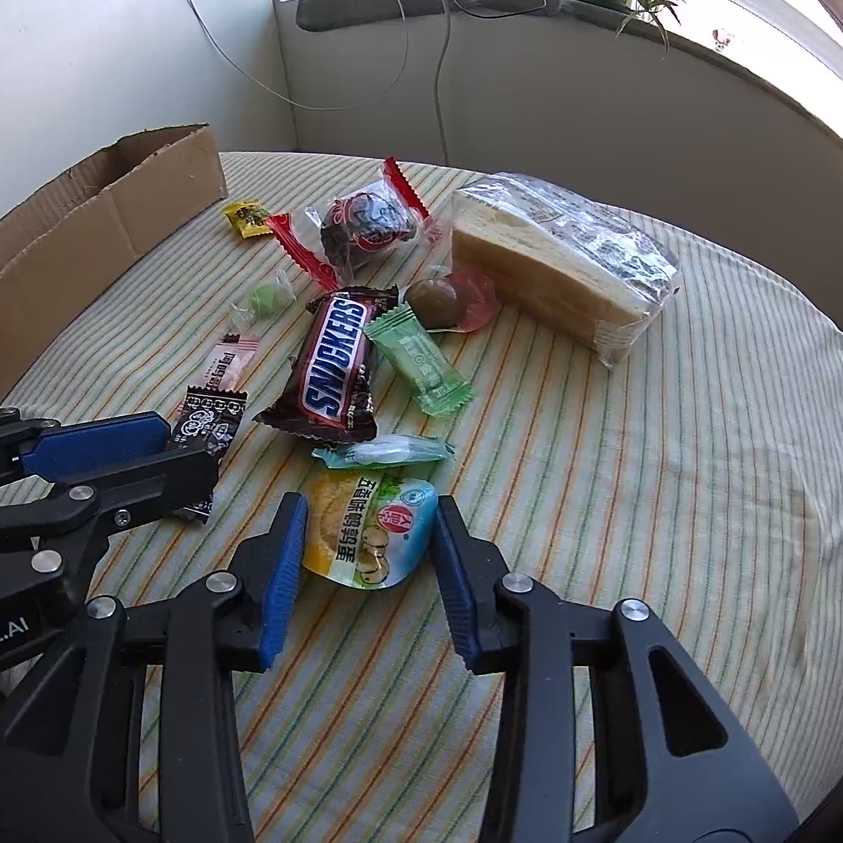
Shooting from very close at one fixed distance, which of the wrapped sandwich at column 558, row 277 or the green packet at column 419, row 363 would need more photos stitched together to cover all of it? The wrapped sandwich
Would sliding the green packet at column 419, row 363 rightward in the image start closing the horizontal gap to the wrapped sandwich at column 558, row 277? Yes
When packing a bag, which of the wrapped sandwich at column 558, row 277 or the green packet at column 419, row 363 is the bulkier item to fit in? The wrapped sandwich
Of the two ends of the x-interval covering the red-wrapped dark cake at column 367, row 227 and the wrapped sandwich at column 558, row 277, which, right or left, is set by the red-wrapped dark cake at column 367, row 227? Left
